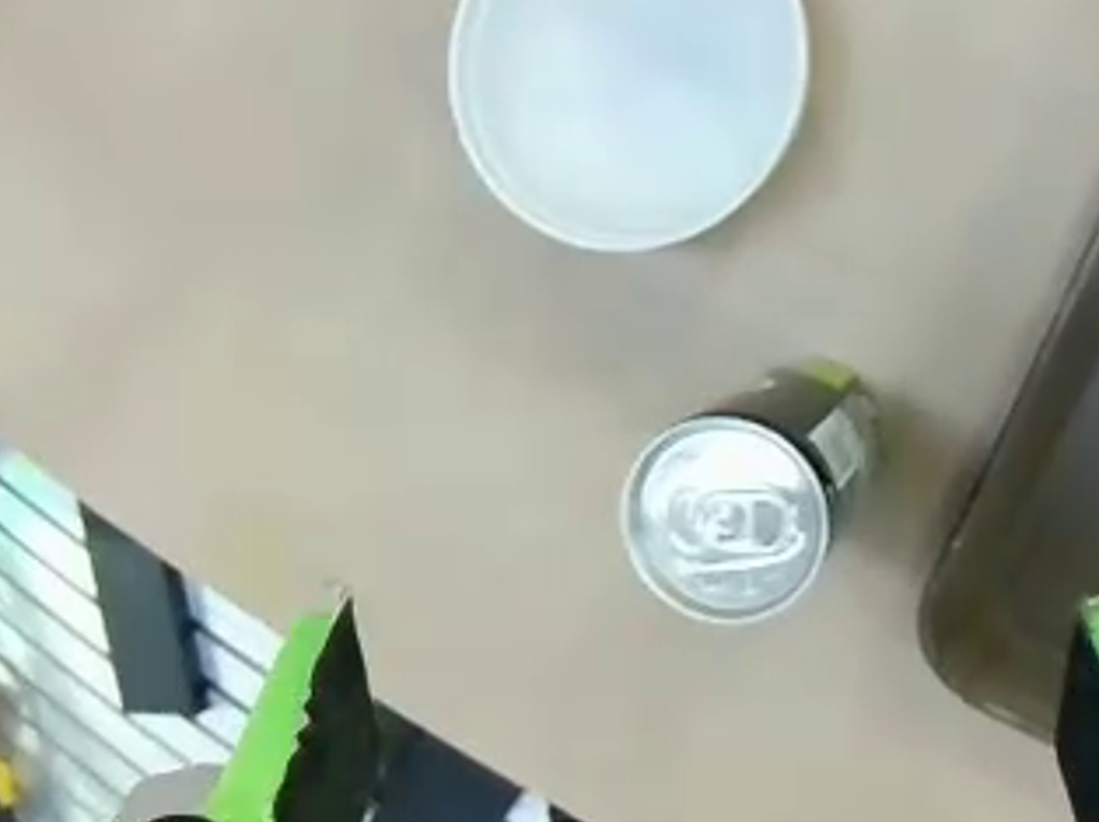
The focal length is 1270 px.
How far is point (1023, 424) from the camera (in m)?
0.37
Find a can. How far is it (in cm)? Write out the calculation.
Location: (740, 498)
Edges: (710, 406), (808, 584)
Apparent size = √((808 - 710)² + (584 - 406)²) = 203 px
Actual size ≈ 4.9 cm
Depth = focal length · actual size / apparent size = 1270 · 4.9 / 203 = 30.7 cm
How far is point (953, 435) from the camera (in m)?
0.40
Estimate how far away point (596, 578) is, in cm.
43.7
